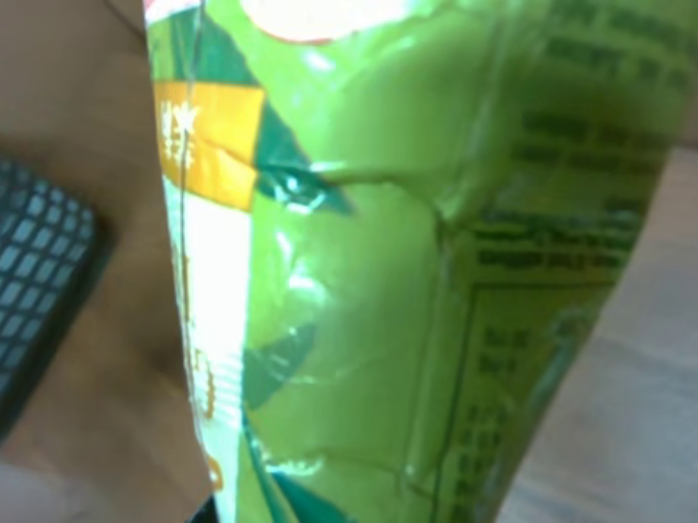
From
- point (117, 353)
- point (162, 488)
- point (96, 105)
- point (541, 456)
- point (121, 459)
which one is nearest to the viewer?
point (541, 456)

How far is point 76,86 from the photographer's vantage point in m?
0.81

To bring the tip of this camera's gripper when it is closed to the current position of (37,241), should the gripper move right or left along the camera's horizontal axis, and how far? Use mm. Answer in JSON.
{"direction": "left", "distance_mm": 348}

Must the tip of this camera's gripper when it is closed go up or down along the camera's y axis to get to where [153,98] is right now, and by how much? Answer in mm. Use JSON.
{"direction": "up", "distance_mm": 288}

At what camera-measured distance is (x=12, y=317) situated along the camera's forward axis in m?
0.52

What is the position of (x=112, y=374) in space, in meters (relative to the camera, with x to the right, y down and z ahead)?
(-0.280, 0.134, 0.547)

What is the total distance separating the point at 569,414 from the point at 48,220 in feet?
1.80

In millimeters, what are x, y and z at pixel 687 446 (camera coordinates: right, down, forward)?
(209, 115, 298)

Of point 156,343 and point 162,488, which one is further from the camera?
point 156,343

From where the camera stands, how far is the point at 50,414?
575 mm

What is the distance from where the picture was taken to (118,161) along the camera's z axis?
698 millimetres

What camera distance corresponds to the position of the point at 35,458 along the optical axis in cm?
56.0

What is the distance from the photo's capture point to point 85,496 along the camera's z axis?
0.50 m

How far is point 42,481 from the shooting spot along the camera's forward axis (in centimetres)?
54.0

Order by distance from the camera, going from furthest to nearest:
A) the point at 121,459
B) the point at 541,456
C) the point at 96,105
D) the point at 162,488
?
the point at 96,105 → the point at 121,459 → the point at 162,488 → the point at 541,456

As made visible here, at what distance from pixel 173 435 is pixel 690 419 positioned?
438mm

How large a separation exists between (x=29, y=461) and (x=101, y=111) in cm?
54.6

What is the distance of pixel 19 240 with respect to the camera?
49.8 cm

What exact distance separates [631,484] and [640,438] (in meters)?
0.03

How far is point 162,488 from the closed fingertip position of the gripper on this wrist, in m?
0.45

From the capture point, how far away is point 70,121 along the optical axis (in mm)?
815

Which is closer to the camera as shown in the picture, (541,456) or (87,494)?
(541,456)

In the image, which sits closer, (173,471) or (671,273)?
(671,273)

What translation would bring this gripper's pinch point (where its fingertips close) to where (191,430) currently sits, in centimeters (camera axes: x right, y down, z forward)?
(-15.5, 13.6, 37.4)

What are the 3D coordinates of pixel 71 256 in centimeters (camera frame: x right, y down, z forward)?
(-33.7, -0.6, 55.9)

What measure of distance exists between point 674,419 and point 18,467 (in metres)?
0.69

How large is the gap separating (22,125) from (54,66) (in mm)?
116
